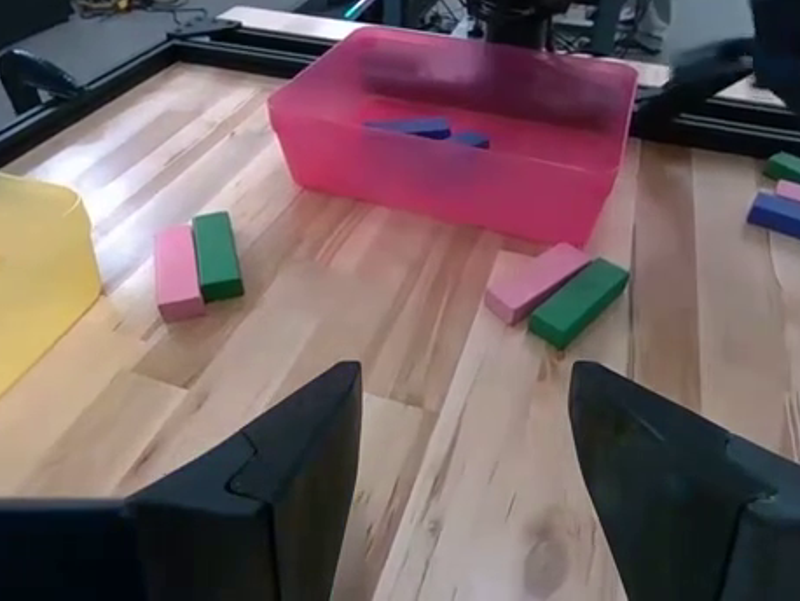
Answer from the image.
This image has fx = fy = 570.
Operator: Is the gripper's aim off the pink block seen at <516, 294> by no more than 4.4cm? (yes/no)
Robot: No.
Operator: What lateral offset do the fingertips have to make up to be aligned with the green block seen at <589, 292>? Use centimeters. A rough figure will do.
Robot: 9cm to the right.
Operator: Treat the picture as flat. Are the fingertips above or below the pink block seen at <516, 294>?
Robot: Below.
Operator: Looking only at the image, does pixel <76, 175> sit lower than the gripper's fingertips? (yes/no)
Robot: No.
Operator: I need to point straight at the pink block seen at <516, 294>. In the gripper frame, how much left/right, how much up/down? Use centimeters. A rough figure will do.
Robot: 5cm to the right, then 7cm down.
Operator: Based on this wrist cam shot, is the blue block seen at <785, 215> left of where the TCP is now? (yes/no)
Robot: No.
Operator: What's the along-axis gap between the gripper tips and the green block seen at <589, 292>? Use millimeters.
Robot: 232mm.
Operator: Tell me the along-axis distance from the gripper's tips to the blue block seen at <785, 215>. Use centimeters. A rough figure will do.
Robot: 32cm.
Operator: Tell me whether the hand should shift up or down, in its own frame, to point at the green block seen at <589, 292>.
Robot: Down.
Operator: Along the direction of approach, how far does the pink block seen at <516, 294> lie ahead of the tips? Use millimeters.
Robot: 231mm.
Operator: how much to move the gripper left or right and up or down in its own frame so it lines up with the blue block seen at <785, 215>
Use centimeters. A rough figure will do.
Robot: 26cm to the right, then 3cm down.
